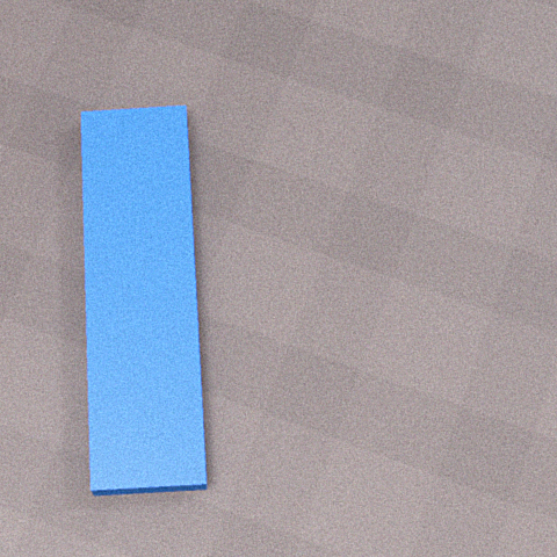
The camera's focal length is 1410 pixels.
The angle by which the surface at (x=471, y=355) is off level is 0°.
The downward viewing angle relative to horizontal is 70°.
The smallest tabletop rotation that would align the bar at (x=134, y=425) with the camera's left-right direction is 86°.
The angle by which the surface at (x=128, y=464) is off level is 0°.
